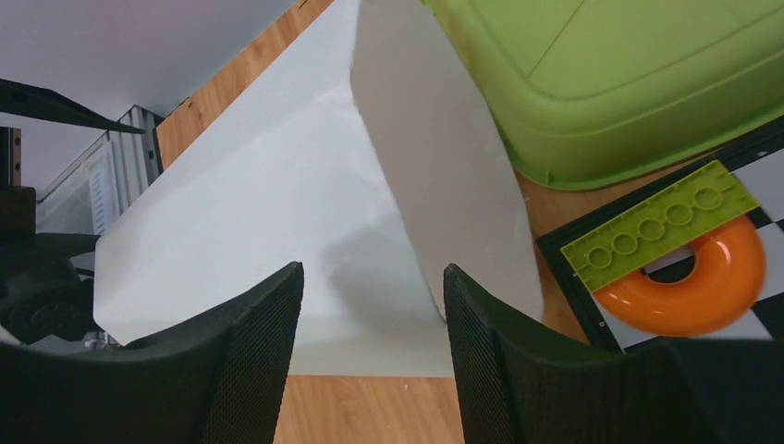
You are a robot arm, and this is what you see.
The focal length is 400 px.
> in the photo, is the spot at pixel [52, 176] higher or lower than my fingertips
higher
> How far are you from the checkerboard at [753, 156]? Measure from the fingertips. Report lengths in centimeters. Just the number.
25.1
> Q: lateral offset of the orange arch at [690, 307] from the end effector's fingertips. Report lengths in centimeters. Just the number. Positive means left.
-18.0
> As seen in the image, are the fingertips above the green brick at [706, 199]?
no
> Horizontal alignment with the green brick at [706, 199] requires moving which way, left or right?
right
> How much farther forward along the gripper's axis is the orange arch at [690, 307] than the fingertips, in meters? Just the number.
0.027
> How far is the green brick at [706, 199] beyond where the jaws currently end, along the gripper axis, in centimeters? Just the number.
7.0
